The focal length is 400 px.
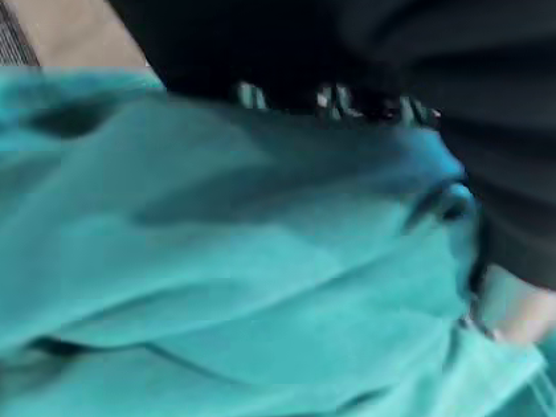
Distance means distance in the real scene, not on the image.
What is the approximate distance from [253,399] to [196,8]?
0.083m

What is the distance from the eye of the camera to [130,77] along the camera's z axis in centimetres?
11.6

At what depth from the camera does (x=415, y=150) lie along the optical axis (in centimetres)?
9.8

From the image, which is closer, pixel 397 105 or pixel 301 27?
pixel 301 27

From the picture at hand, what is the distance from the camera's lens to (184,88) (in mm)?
108

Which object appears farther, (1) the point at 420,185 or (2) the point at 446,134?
(1) the point at 420,185

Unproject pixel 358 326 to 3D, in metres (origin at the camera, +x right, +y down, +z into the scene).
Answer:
(0.019, 0.028, 0.093)

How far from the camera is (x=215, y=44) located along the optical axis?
0.298ft

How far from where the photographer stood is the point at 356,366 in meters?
0.091

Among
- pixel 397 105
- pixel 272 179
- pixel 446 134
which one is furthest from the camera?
pixel 397 105

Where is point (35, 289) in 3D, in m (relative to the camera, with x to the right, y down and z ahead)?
(-0.047, 0.016, 0.084)

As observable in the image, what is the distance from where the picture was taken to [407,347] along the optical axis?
93mm

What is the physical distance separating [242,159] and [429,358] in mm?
72

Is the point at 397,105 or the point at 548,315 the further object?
the point at 397,105

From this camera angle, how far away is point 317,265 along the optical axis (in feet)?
0.282

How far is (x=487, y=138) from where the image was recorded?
0.064 metres

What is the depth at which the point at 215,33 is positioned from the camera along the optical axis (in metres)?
0.088

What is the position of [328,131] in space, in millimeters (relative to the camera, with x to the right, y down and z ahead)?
(13, -19, 97)

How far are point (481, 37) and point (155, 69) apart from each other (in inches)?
3.09

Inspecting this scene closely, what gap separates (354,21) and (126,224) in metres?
0.059

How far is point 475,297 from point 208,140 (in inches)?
3.03

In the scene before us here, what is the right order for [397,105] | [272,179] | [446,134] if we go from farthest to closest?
[397,105], [272,179], [446,134]

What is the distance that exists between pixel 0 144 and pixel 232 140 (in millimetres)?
52
